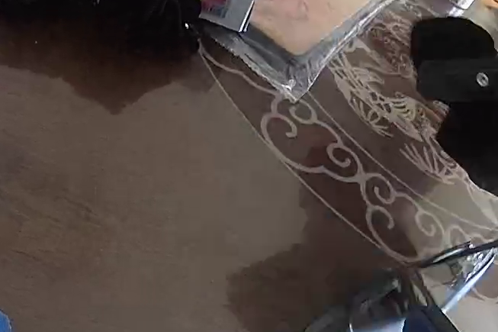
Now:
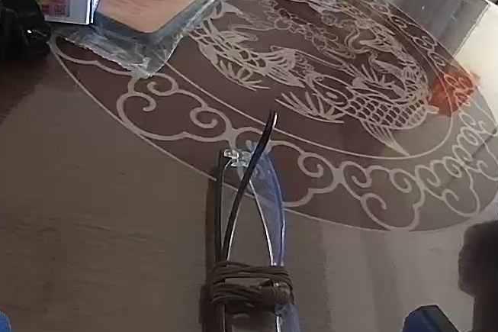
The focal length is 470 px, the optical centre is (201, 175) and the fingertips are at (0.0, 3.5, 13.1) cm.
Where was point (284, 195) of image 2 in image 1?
[403, 248]
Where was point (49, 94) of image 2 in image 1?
[182, 92]
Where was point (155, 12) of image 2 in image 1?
[301, 34]
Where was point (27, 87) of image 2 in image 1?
[161, 79]
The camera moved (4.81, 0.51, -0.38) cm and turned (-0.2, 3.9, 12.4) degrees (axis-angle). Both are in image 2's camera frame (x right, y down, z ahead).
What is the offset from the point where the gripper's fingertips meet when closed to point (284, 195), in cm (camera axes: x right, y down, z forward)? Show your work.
In image 1: (403, 248)
Lens distortion: too large to triangulate
Depth by eye ≈ 21.8 cm
Right of the camera = (x − centre x) × depth ÷ focal length = (284 − 201) × 21.8 ÷ 470 = 3.8 cm
Down from the camera = (y − centre y) × depth ÷ focal length = (195 − 175) × 21.8 ÷ 470 = 0.9 cm
Offset = (right, down, depth) − fingertips = (3.8, 0.9, 21.8) − (0.0, 3.5, 13.1) = (3.8, -2.6, 8.7) cm
Between the fingers? no
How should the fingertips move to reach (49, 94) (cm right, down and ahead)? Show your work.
In image 1: (182, 92)
Lens distortion: too large to triangulate
Depth by eye ≈ 21.6 cm
Right of the camera ≈ -7.3 cm
Down from the camera ≈ -3.9 cm
Offset = (right, down, depth) − fingertips = (-7.3, -3.9, 21.6) − (0.0, 3.5, 13.1) = (-7.3, -7.4, 8.5) cm
Between the fingers? no
